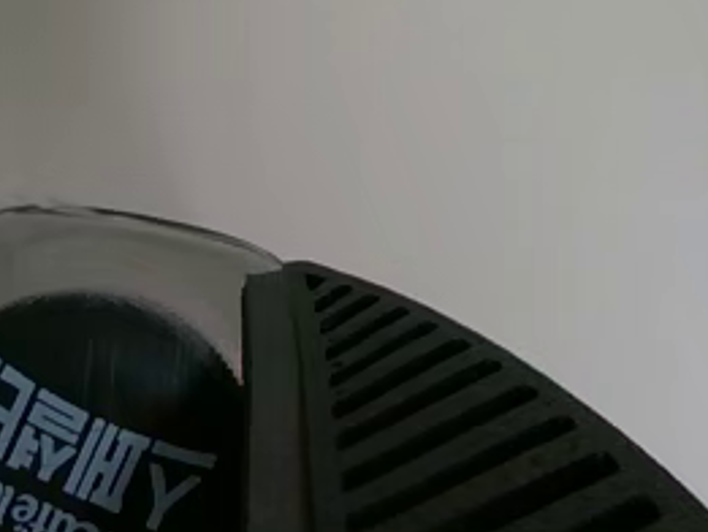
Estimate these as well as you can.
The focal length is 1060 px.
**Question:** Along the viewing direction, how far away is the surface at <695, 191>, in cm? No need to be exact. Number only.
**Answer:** 30

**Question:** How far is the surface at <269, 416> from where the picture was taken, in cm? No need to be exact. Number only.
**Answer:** 10

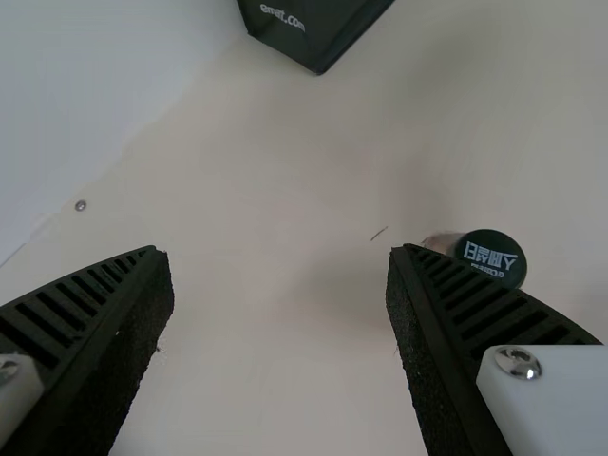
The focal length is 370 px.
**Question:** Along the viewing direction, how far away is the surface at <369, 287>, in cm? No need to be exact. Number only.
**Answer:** 37

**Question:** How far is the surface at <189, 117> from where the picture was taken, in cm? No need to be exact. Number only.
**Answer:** 47

